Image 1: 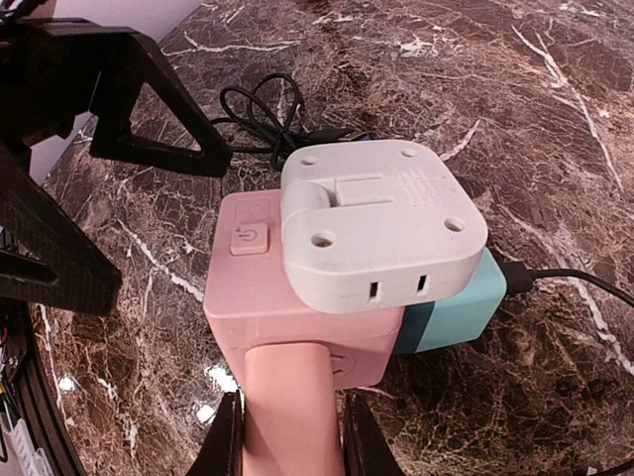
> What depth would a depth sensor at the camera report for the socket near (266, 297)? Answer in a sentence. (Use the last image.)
The range from the camera to the socket near (266, 297) is 0.090 m.
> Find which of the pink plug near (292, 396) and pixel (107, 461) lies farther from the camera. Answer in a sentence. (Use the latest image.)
Of the pink plug near (292, 396) and pixel (107, 461), the more distant from the viewpoint is pixel (107, 461).
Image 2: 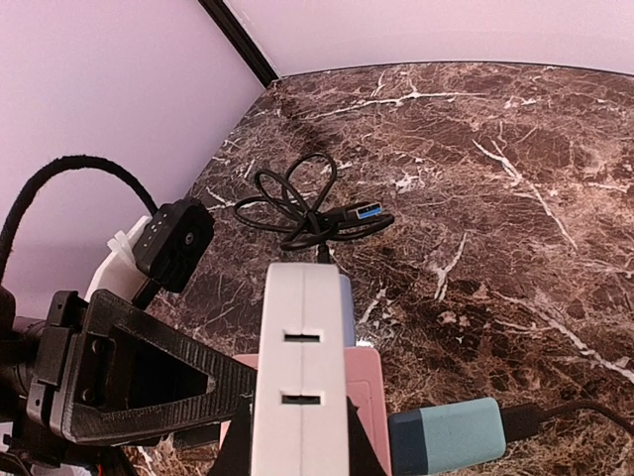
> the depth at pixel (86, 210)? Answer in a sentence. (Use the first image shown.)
The depth of pixel (86, 210) is 0.323 m.
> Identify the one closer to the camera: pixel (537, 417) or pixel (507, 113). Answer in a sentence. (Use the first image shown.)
Comparing pixel (537, 417) with pixel (507, 113), the nearer to the camera is pixel (537, 417).
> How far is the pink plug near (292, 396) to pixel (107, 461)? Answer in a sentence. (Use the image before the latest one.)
Pixel (107, 461) lies at a distance from the pink plug near (292, 396) of about 0.238 m.
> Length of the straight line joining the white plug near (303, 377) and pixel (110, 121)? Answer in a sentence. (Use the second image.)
Between the white plug near (303, 377) and pixel (110, 121), the distance is 0.596 m.
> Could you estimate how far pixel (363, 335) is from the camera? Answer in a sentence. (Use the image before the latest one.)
Measured from the camera, pixel (363, 335) is 0.096 m away.
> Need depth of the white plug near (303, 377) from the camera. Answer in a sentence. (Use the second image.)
Looking through the camera, the white plug near (303, 377) is about 0.061 m away.
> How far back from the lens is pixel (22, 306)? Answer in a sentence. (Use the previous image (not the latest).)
The z-distance from the camera to pixel (22, 306) is 0.308 m.
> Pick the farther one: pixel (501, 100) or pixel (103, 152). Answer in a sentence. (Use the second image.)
Seen from the camera, of pixel (501, 100) and pixel (103, 152) the further one is pixel (103, 152).
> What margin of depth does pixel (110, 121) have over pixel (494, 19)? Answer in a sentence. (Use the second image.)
Pixel (110, 121) is farther from the camera than pixel (494, 19) by 0.140 m.
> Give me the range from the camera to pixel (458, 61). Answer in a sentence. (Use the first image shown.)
The estimated depth of pixel (458, 61) from the camera is 0.222 m.
